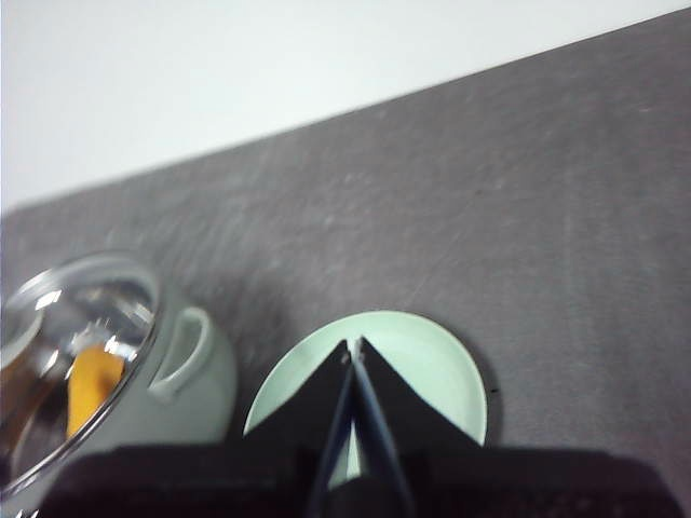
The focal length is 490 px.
(1) How far do I shift left or right to line up with the lid @ (97, 301)?
Solution: 25.3 cm to the left.
(2) Along the approach axis only, how far from the fingertips to the lid @ (97, 301)?
Solution: 32.1 cm.
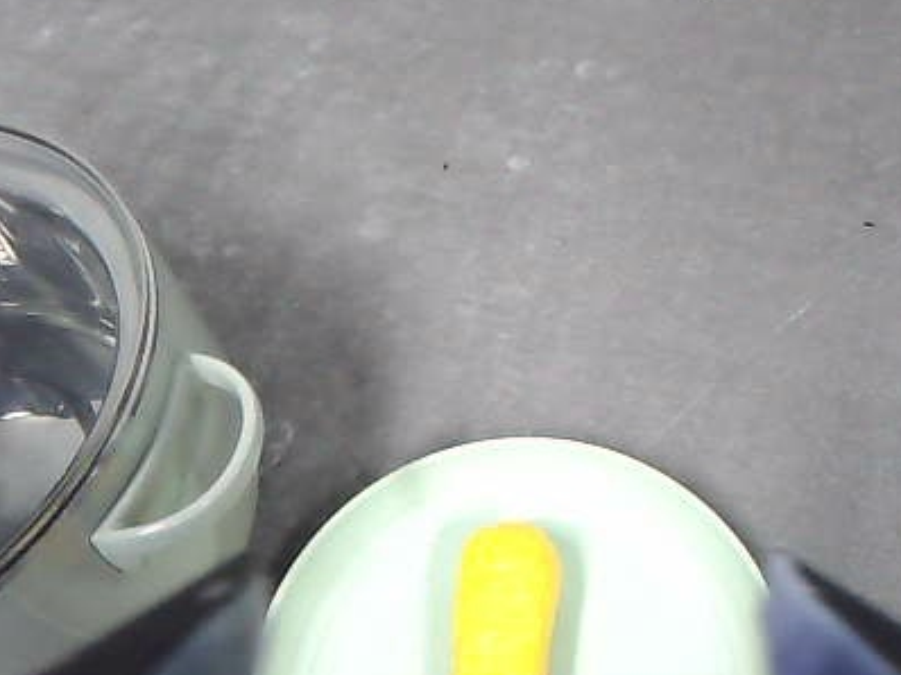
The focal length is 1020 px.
(3) Along the approach axis only, how far from the fingertips to the corn @ (510, 574)?
Solution: 21.4 cm.
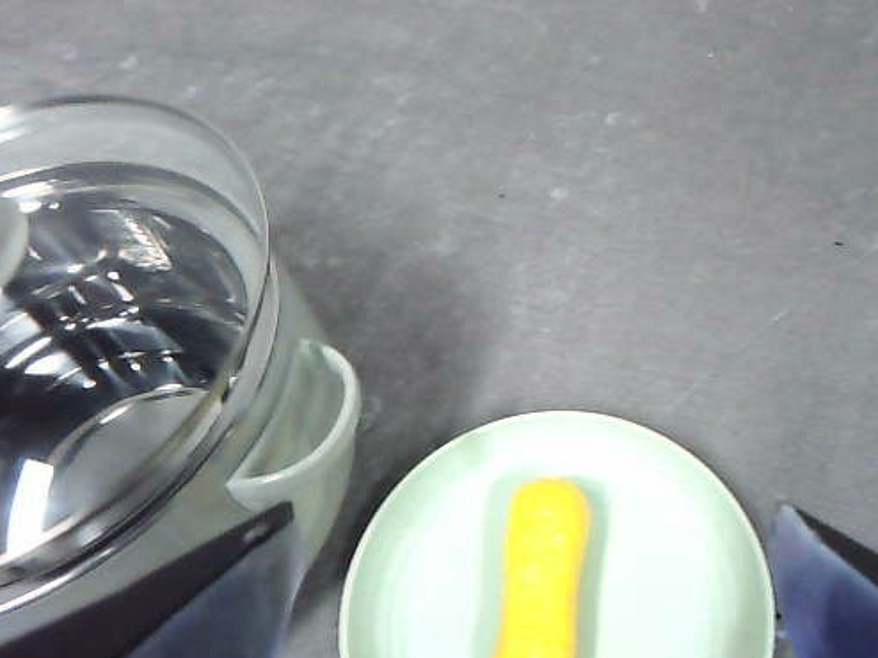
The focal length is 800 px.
(4) Along the approach axis only, how far from the fingertips to the corn @ (548, 525)?
Solution: 20.9 cm.
